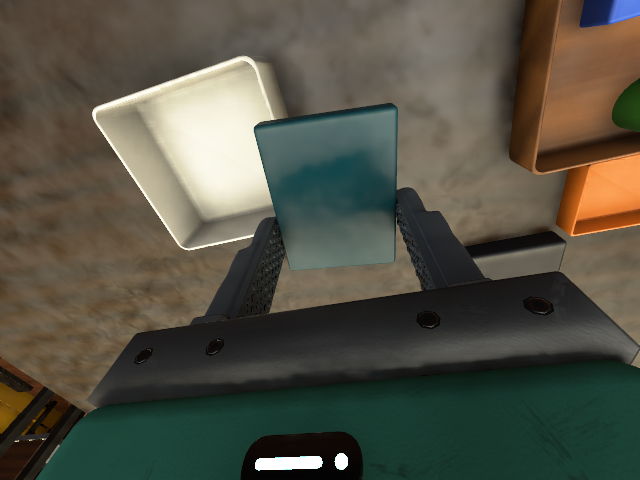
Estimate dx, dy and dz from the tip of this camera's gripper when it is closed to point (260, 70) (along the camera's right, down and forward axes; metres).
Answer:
(-0.052, -0.109, 0.040)

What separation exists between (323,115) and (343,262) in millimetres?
78

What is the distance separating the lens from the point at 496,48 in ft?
0.73

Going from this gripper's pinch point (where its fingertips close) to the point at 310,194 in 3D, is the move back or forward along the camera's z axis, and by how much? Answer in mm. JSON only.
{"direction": "back", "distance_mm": 20}

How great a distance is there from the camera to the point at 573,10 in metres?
0.20

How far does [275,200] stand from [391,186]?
5.7 cm

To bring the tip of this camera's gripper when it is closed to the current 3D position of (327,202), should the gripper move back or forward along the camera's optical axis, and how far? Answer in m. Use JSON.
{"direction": "back", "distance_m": 0.019}

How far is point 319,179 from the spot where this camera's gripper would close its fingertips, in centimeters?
3.1

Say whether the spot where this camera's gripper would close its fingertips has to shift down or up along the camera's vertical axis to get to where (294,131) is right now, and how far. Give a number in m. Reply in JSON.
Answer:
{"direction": "up", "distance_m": 0.035}

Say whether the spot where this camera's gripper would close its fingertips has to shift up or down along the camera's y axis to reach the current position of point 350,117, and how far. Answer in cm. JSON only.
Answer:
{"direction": "up", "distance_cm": 3.9}

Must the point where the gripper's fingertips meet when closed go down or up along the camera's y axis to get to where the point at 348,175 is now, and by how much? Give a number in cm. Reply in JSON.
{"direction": "up", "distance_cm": 1.8}

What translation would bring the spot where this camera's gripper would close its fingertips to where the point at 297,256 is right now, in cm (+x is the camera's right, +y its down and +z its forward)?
(-2.2, 2.1, 0.1)

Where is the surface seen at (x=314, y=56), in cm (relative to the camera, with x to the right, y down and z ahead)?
(-0.5, -15.8, 23.1)

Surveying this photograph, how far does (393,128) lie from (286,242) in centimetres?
7.7

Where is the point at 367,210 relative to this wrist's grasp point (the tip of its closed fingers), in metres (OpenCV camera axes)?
(0.014, -0.003, -0.017)

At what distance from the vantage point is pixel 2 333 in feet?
1.57

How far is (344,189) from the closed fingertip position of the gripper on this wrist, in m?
0.03

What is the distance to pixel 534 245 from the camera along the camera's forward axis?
0.30 metres

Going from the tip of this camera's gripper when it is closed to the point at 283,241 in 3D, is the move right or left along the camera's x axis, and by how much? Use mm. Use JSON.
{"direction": "left", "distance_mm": 30}

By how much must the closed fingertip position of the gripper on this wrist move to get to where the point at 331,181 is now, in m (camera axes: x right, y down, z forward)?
(-0.004, -0.016, -0.025)
